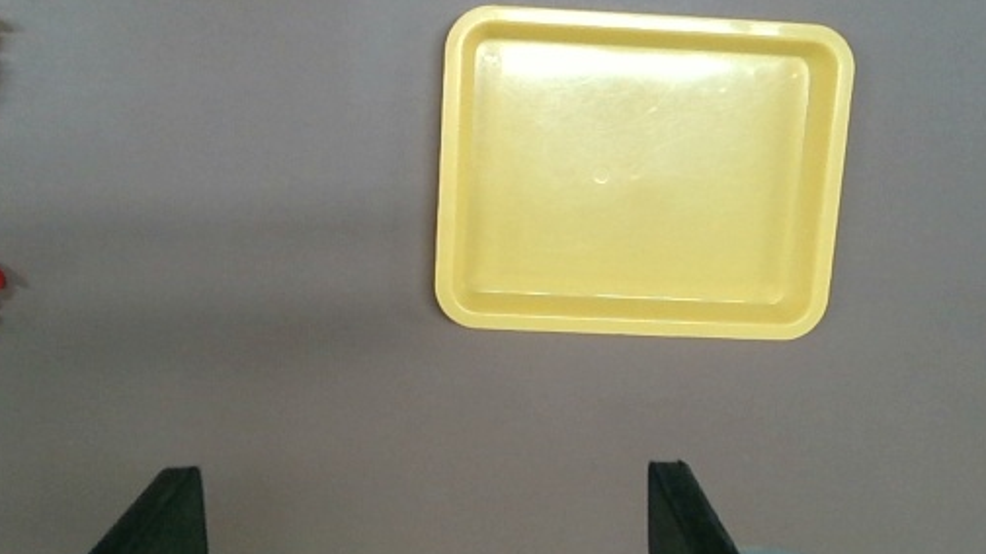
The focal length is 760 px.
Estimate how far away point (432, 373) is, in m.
0.662
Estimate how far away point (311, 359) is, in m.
0.658
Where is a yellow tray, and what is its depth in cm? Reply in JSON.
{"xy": [639, 184], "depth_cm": 64.5}
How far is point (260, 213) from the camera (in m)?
0.639
